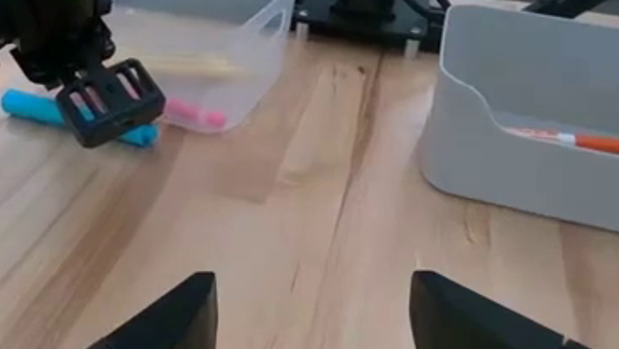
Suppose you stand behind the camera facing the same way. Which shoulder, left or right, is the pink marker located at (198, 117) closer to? left
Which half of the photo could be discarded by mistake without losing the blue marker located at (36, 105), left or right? right
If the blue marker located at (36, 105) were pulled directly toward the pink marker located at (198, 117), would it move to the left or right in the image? right
